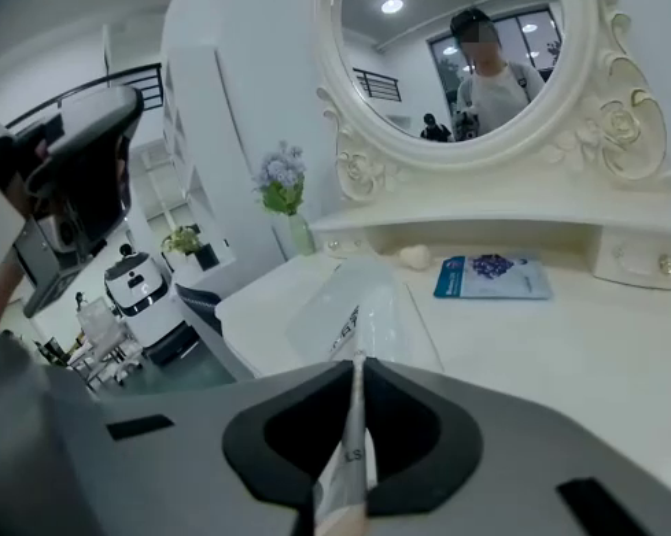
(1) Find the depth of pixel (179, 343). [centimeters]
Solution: 187.6 centimeters
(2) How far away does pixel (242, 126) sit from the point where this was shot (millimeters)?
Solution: 837 millimeters
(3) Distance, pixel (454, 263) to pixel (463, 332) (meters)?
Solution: 0.144 meters
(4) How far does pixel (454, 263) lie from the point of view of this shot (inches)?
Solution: 11.7 inches
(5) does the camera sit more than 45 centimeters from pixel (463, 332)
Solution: no
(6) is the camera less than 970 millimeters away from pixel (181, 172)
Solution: no
